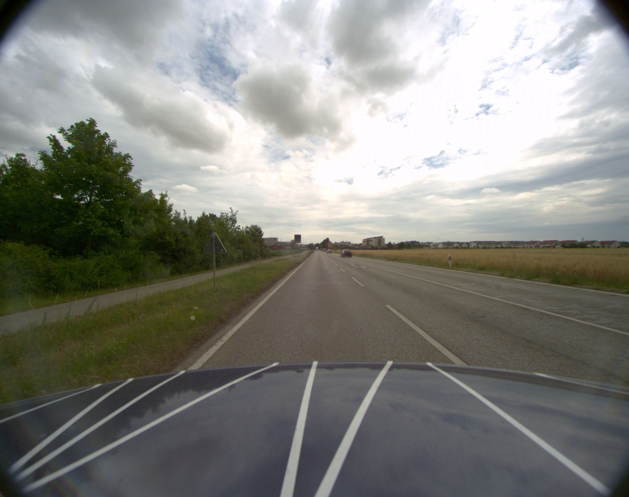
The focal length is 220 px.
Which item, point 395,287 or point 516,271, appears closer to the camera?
point 395,287

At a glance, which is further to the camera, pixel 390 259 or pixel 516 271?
pixel 390 259

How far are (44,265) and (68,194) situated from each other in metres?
3.89

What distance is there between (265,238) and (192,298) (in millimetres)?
37845

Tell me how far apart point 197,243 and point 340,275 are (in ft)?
40.1

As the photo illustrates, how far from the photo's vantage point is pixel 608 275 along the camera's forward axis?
26.0ft

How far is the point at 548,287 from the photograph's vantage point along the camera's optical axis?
817cm

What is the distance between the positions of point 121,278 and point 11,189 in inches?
216

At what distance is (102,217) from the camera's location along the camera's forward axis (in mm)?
10818

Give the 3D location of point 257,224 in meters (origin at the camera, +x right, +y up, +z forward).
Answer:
(-11.74, 5.31, 44.79)

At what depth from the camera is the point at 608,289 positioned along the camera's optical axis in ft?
23.6

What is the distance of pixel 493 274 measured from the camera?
11723 mm

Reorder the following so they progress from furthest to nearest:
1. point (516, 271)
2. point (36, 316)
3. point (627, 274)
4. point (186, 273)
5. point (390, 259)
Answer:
1. point (390, 259)
2. point (186, 273)
3. point (516, 271)
4. point (627, 274)
5. point (36, 316)

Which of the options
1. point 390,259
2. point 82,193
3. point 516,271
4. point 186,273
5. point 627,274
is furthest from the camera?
point 390,259

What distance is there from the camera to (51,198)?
1053 centimetres

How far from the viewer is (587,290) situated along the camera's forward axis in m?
7.47

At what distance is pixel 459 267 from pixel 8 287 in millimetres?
21096

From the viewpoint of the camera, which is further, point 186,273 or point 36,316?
point 186,273

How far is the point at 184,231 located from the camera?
17.2 metres

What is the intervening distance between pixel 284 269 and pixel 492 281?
11.8m

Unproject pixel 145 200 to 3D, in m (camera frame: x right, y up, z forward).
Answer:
(-9.72, 2.86, 12.64)

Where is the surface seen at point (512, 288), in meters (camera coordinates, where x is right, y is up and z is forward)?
(7.37, -1.42, 8.27)

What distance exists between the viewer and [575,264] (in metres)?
9.74
